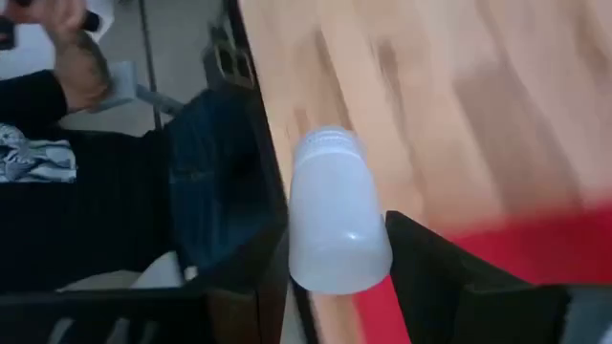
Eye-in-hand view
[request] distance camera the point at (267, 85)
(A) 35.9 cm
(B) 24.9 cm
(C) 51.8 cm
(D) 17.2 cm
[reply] A
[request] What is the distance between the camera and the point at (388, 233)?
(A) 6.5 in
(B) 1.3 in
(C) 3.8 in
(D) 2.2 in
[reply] C
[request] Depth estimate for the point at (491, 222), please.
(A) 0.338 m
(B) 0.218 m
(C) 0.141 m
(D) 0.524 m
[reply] B
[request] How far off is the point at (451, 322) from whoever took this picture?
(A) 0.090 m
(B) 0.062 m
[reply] B
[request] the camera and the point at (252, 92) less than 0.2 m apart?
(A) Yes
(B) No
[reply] B
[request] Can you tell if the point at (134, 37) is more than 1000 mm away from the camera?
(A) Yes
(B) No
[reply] A
